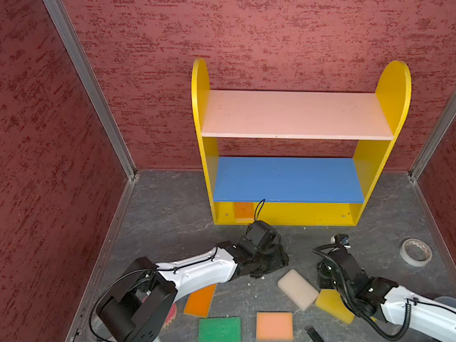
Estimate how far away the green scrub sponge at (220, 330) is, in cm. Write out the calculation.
Opposite edges: (197, 330), (242, 330)
True size ≈ 12.3 cm
Size in pixels = 242 - 197 = 45 px
Focal length ≈ 300 px
Depth = focal length × true size / size in pixels = 300 × 12.3 / 45 = 82.0 cm
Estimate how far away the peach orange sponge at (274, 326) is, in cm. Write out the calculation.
Opposite edges: (255, 326), (293, 326)
True size ≈ 10.7 cm
Size in pixels = 293 - 255 = 38 px
Depth = focal length × true size / size in pixels = 300 × 10.7 / 38 = 84.5 cm
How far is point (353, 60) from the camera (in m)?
0.910
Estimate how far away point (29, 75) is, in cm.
72.3
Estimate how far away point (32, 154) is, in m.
0.732
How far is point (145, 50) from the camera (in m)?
0.892
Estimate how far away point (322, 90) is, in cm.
97.3
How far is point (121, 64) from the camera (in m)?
0.926
